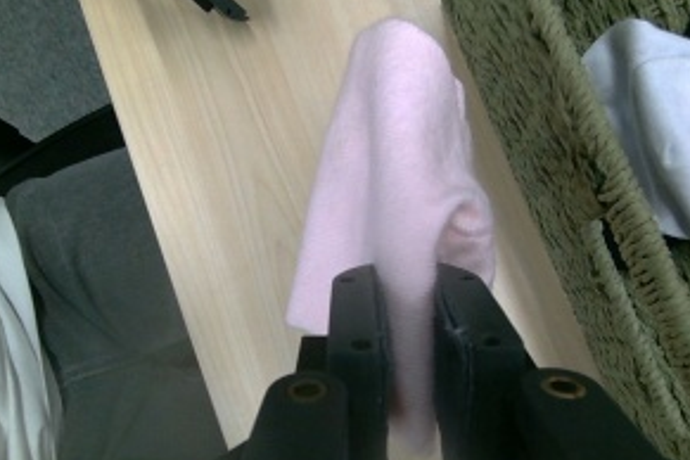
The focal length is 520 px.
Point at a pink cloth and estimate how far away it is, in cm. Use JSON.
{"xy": [397, 216], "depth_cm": 11.2}
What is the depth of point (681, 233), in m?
0.224
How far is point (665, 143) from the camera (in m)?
0.205
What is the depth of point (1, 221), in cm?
40.1
